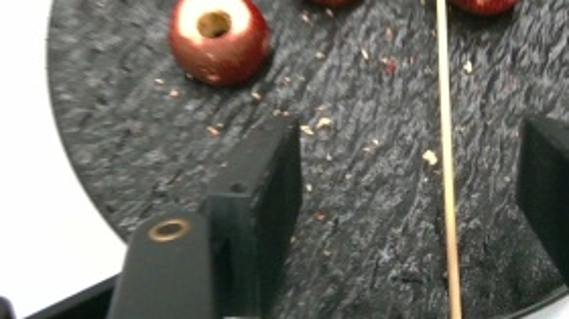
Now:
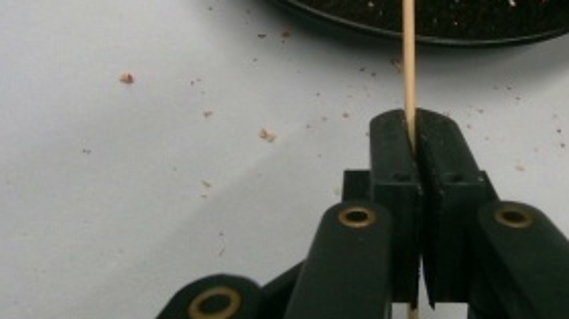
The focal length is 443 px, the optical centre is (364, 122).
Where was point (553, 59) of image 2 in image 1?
out of view
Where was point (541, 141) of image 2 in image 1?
out of view
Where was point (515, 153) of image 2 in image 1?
out of view
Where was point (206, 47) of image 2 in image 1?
hidden
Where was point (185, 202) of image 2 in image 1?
out of view
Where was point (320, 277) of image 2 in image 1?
on the gripper
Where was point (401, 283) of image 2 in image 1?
on the gripper
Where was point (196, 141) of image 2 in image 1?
out of view
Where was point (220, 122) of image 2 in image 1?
out of view
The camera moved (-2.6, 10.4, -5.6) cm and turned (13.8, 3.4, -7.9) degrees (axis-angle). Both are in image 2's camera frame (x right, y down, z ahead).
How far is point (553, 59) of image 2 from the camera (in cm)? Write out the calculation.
In image 1: out of view, so can't triangulate
Depth by eye ≈ 18.3 cm
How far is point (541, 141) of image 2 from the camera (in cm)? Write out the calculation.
In image 1: out of view, so can't triangulate
Depth by eye ≈ 15.9 cm
